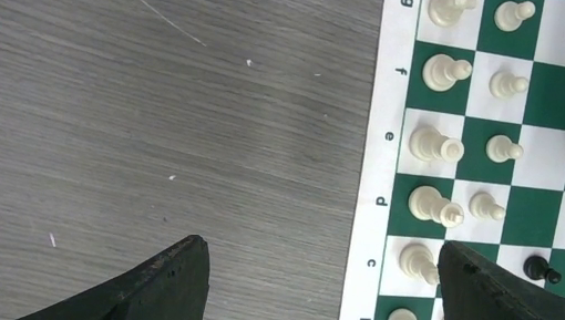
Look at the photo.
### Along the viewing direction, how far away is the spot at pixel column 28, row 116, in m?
0.254 m

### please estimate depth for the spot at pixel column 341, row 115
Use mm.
266 mm

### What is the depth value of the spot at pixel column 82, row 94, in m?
0.255 m

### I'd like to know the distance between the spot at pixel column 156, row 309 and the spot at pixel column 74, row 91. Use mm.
180 mm

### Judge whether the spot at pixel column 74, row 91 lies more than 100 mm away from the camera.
yes

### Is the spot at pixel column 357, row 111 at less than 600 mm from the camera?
yes

